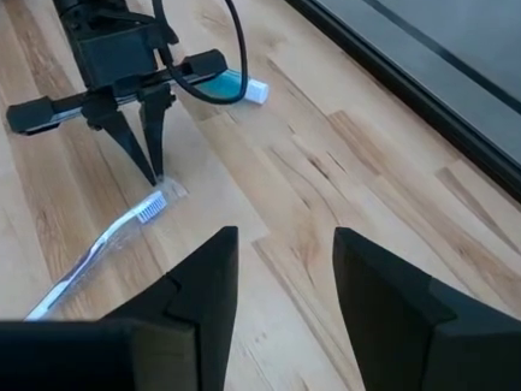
**Question:** Listing the toothbrush at column 151, row 206 and the white cap at column 258, row 89 by position from left to right, someone accidentally reversed the order. Which ended up last, the toothbrush at column 151, row 206 or the white cap at column 258, row 89?
**Answer:** the toothbrush

**Question:** If this photo were flipped upside down, would the white cap at column 258, row 89 appear above the toothbrush at column 151, row 206?
**Answer:** no

**Question:** To list the toothbrush at column 151, row 206 ahead of the white cap at column 258, row 89 when naming things across the image from one edge to the other, which edge, left or right, do you begin at?
**Answer:** left

